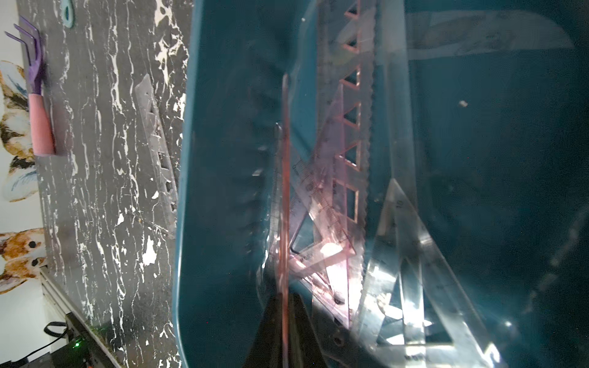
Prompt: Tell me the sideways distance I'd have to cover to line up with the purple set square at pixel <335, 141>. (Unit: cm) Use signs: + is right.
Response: +2.8

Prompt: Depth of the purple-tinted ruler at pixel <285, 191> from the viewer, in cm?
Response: 14.1

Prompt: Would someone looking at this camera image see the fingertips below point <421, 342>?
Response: no

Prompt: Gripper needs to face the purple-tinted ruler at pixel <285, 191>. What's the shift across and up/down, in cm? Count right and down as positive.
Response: [-0.2, -2.2]

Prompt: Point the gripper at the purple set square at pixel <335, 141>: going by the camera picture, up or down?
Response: up

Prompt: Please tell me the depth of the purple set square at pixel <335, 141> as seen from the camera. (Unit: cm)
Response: 12.2

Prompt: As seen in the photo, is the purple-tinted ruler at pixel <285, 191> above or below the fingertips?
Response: above

